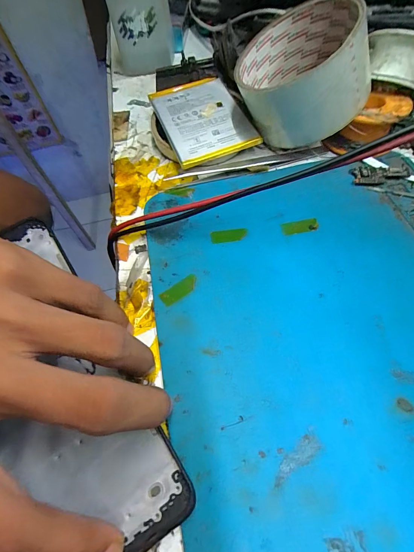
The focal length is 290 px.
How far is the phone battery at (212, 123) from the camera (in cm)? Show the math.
Opposite edges: (149, 95), (262, 142)
True size ~ 9.6 cm
Size in pixels = sqrt((262 - 149)**2 + (142 - 95)**2) = 122 px
Depth = focal length * true size / size in pixels = 290 * 9.6 / 122 = 22.8 cm
